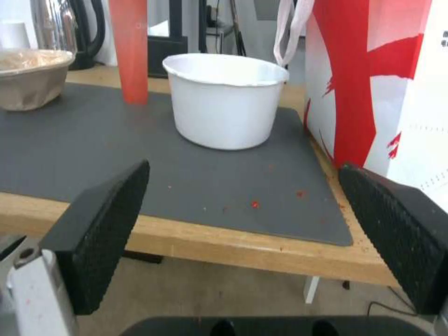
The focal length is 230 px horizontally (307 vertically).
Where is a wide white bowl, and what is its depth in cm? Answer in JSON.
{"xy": [225, 99], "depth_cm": 33.2}
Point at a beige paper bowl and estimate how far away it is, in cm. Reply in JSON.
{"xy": [33, 77], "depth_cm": 42.1}
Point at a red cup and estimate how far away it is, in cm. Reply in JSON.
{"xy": [129, 47], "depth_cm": 47.7}
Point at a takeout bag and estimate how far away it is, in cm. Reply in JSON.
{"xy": [388, 80], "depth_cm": 22.6}
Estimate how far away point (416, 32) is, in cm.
19.7
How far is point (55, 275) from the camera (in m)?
0.06
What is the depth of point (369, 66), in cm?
24.3
